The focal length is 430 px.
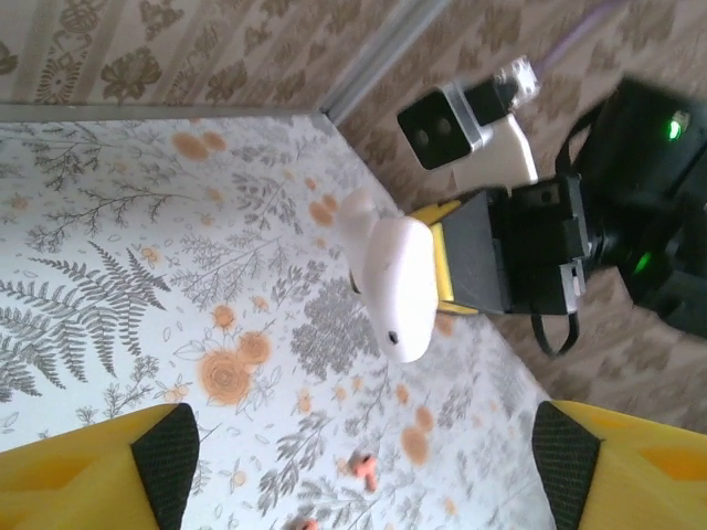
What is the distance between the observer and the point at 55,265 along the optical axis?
307mm

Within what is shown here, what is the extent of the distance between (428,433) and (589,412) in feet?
1.40

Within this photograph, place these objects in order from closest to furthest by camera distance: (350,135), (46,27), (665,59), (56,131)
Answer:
1. (46,27)
2. (56,131)
3. (665,59)
4. (350,135)

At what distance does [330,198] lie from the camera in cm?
61.7

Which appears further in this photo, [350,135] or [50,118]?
[350,135]

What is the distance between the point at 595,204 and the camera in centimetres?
25.9

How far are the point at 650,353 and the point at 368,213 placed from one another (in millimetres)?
733

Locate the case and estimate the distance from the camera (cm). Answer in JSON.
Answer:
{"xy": [396, 281], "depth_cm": 14.7}

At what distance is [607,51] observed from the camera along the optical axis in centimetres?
60.9

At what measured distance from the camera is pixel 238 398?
346 millimetres

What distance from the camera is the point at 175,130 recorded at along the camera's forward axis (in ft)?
1.55

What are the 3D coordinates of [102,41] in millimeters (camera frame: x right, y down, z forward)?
(-231, -203, 385)

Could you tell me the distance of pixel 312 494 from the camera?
0.34 meters

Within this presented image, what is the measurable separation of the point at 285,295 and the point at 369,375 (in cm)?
12.5

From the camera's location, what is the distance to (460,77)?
70.9 cm

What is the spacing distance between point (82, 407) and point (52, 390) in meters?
0.02

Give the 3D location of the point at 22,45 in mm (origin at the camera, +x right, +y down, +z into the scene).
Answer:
(-269, -177, 343)

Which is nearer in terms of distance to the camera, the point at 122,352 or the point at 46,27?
the point at 122,352
